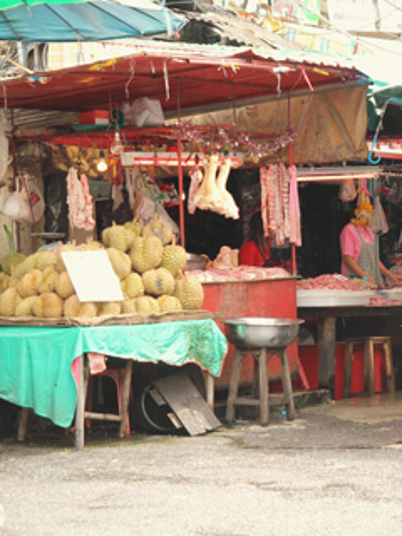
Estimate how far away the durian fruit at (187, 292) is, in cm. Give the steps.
Opposite edges: (189, 274), (189, 310)
Physical size ~ 32.0 cm
Size in pixels = 310 - 274 = 36 px
Focal length ~ 1720 px
Distance from the camera = focal length * physical size / size in pixels = 1720 * 32.0 / 36 = 1528.9 cm
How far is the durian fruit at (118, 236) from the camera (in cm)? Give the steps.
Opposite edges: (101, 237), (134, 237)
Physical size ~ 29.3 cm
Size in pixels = 134 - 101 = 33 px
Distance from the camera = focal length * physical size / size in pixels = 1720 * 29.3 / 33 = 1527.2 cm
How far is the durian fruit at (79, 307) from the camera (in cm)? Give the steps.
Opposite edges: (63, 307), (97, 307)
Physical size ~ 27.5 cm
Size in pixels = 97 - 63 = 34 px
Distance from the camera = focal length * physical size / size in pixels = 1720 * 27.5 / 34 = 1391.2 cm
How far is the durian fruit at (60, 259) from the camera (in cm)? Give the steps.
Opposite edges: (73, 244), (57, 271)
Physical size ~ 25.9 cm
Size in pixels = sqrt((73 - 57)**2 + (271 - 244)**2) = 31 px
Distance from the camera = focal length * physical size / size in pixels = 1720 * 25.9 / 31 = 1437.0 cm
